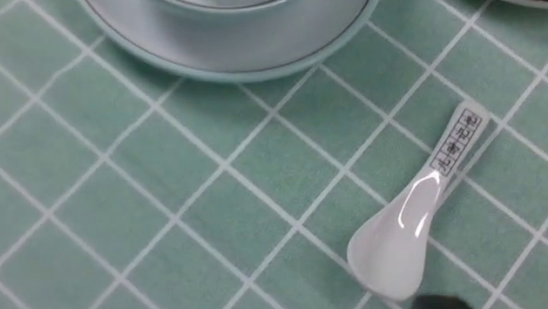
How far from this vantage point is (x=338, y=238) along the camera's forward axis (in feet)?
1.305

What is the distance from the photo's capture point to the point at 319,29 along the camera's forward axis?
417 millimetres

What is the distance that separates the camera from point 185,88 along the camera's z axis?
41.3 cm

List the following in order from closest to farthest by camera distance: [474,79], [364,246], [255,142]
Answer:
[364,246] < [255,142] < [474,79]

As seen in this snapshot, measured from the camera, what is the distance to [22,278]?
0.369m

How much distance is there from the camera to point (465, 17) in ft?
1.488

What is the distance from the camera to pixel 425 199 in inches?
15.86

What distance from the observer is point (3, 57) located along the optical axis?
1.329ft

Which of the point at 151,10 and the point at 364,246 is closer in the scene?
the point at 364,246

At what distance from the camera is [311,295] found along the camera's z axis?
15.17 inches

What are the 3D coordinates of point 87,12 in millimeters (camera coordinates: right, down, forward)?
(-95, -72, 398)

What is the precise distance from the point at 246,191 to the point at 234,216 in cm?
1.5

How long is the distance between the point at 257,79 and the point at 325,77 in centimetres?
4.5

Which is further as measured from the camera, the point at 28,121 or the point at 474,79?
the point at 474,79

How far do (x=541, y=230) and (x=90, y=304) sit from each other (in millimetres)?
231

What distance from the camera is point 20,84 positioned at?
1.317 feet

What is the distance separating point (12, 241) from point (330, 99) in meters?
0.178

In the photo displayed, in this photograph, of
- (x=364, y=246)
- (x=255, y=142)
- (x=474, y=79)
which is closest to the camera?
(x=364, y=246)

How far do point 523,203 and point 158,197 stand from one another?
0.620ft

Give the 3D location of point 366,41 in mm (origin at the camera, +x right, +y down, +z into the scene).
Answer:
(51, -62, 439)

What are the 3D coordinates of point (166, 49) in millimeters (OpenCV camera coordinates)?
(-55, -54, 401)

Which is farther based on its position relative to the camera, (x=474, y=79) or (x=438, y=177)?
(x=474, y=79)

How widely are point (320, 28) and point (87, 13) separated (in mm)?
121
